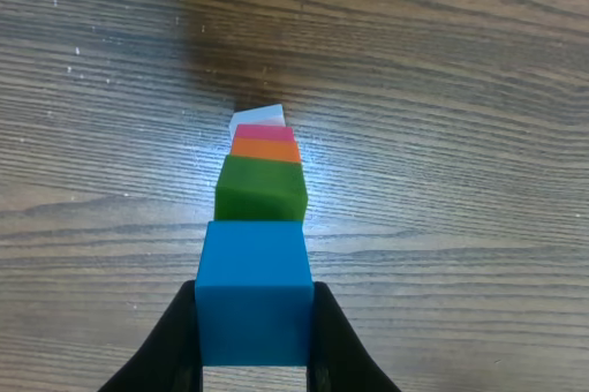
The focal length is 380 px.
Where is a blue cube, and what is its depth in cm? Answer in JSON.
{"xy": [253, 281], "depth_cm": 8.6}
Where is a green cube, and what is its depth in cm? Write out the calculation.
Location: (261, 186)
Edge pixels: (217, 187), (306, 189)
Span in pixels = sqrt((306 - 217)^2 + (189 - 187)^2) = 89 px
Real span ≈ 2.7 cm
Distance = focal length * real span / span in pixels = 380 * 2.7 / 89 = 11.5 cm
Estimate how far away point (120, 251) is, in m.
0.235
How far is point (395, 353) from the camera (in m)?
0.259
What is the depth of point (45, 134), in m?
0.207
